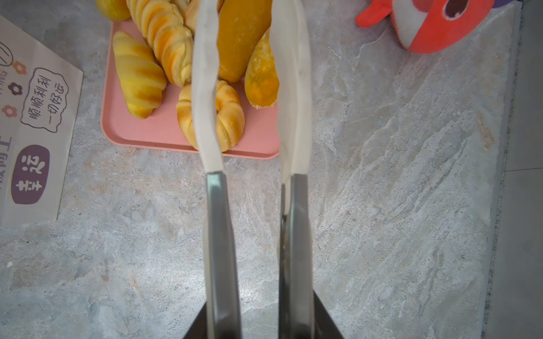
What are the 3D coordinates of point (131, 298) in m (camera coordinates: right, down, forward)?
(-0.187, 0.156, 0.275)

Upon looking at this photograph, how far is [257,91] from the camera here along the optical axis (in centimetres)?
23.8

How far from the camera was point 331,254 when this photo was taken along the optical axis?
11.16 inches

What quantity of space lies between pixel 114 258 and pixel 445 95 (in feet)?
1.81

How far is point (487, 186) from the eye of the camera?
293mm

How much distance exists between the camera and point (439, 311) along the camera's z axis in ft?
0.93

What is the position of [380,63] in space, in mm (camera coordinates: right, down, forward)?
(186, -174, 297)

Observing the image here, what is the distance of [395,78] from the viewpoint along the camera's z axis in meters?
0.30

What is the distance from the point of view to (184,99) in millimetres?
236

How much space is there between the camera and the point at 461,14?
0.23 meters

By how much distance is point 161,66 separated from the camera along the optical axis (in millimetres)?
252

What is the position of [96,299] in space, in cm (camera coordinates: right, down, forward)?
(-23.9, 15.6, 27.4)

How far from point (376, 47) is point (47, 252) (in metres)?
0.57

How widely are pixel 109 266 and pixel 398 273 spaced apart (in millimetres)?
428

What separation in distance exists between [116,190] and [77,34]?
0.23m

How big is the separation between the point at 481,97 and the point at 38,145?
2.115 feet

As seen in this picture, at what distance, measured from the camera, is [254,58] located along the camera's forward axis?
0.810 ft

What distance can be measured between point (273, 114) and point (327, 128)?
0.09 meters
